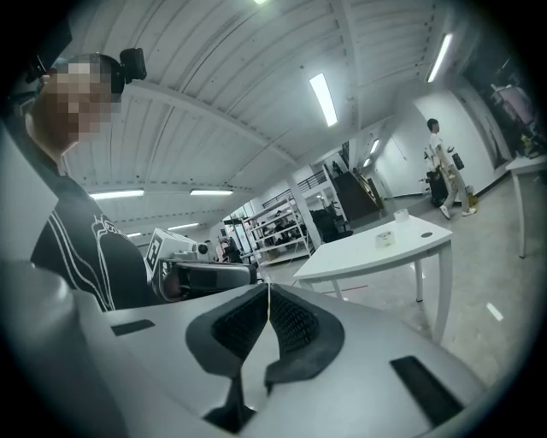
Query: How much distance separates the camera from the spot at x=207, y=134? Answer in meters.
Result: 1.57
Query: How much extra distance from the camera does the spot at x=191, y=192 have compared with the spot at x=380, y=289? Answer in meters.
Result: 1.22
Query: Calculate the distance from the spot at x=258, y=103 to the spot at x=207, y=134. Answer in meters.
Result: 0.86
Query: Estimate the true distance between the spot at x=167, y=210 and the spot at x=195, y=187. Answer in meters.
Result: 1.40
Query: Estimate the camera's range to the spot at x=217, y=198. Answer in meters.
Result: 3.79
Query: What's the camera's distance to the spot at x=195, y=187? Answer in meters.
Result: 2.64
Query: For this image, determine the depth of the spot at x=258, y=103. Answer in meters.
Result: 1.38
